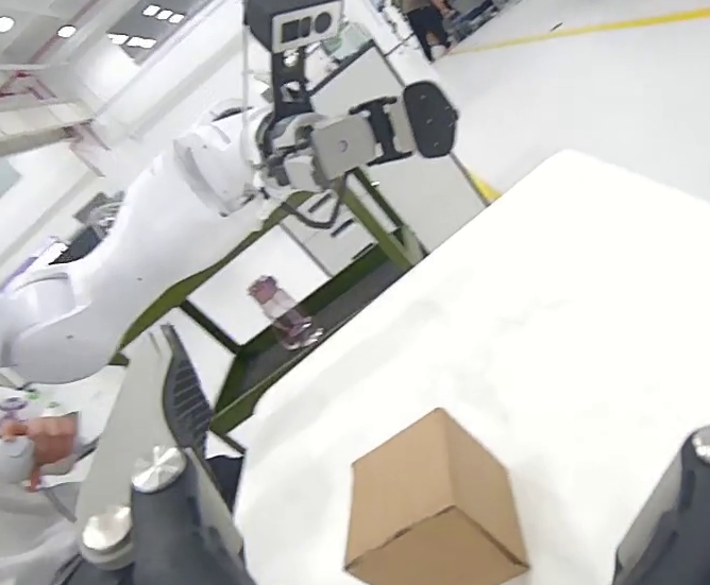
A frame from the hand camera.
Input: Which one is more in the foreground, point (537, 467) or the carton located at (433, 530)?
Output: the carton located at (433, 530)
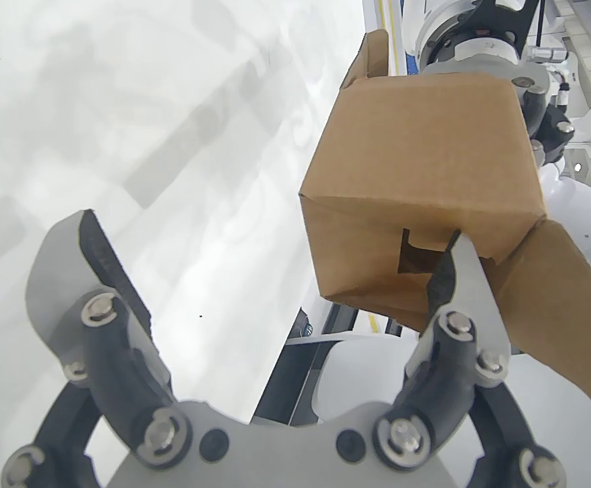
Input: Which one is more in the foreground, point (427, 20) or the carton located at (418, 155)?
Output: the carton located at (418, 155)
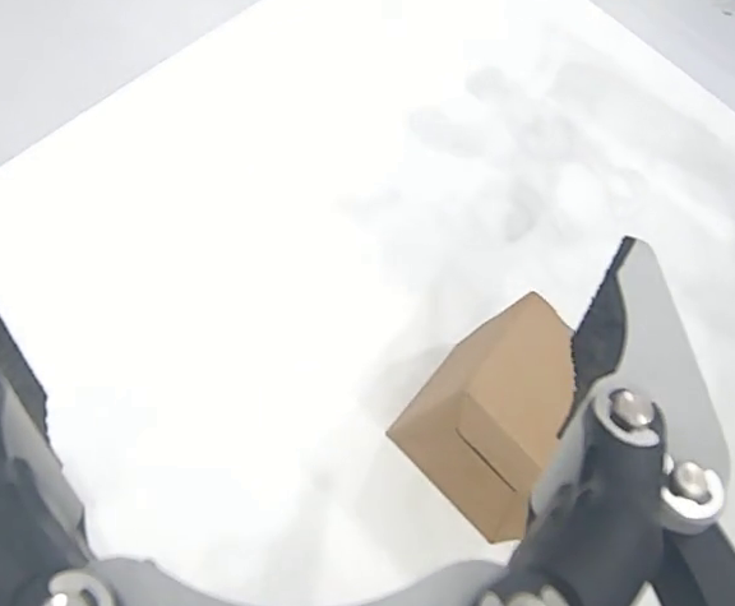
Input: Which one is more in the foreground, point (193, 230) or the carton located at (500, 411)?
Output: the carton located at (500, 411)
